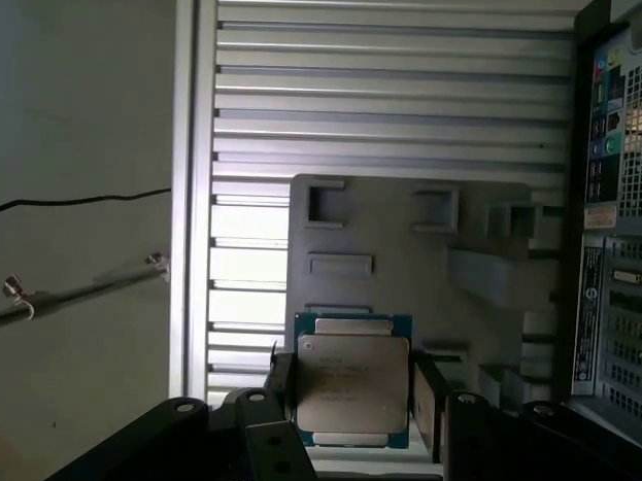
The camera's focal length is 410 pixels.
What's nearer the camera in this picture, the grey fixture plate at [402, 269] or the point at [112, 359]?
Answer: grey fixture plate at [402, 269]
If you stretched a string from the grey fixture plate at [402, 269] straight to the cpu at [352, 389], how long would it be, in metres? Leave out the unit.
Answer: 0.226
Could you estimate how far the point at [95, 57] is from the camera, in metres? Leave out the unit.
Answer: 1.212
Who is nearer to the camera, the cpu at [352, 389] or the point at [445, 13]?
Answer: cpu at [352, 389]
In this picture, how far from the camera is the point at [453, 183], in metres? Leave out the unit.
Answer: 0.368
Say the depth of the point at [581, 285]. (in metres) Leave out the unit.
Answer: 0.354
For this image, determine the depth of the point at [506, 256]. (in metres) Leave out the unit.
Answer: 0.369
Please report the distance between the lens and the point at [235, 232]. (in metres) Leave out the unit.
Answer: 0.378
